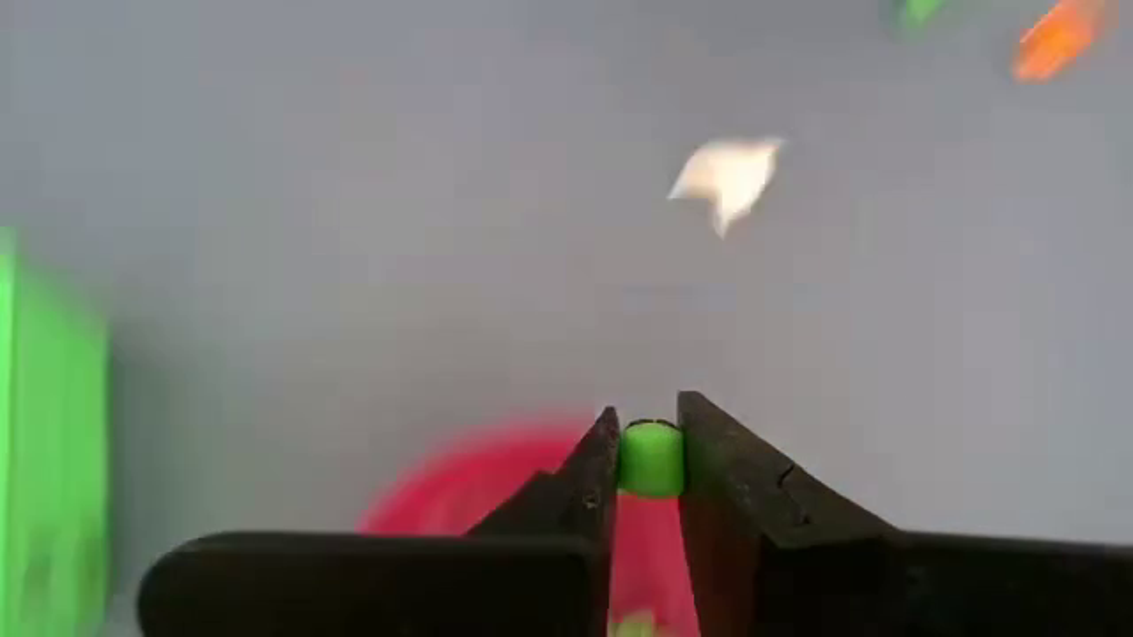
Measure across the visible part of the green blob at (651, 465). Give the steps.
Actual size: about 1.2 cm
Opposite edges: (651, 422), (651, 496)
Size in pixels = 496 - 422 = 74 px
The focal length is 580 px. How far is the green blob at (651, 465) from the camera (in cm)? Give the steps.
Depth = focal length * actual size / size in pixels = 580 * 1.2 / 74 = 9.4 cm
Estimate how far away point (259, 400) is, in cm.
19.0
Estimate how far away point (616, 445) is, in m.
0.090
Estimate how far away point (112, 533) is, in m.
0.177
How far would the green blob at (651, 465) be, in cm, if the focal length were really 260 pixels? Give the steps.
Depth = focal length * actual size / size in pixels = 260 * 1.2 / 74 = 4.2 cm
